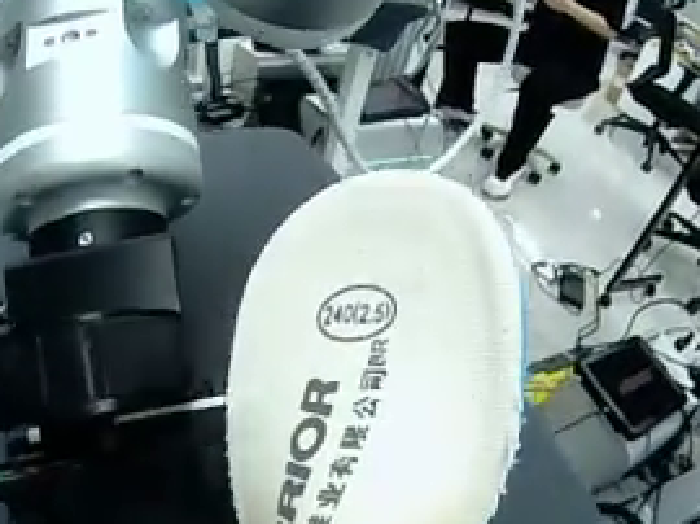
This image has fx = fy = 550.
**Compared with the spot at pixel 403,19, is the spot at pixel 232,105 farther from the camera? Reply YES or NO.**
YES

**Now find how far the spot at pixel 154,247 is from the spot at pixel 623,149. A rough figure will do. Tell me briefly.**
It's about 3.5m.

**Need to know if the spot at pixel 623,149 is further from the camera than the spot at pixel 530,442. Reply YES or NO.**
YES

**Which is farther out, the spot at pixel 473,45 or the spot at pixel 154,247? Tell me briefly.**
I'd go with the spot at pixel 473,45.

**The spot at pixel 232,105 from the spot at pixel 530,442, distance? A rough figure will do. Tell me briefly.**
It's about 1.9m.

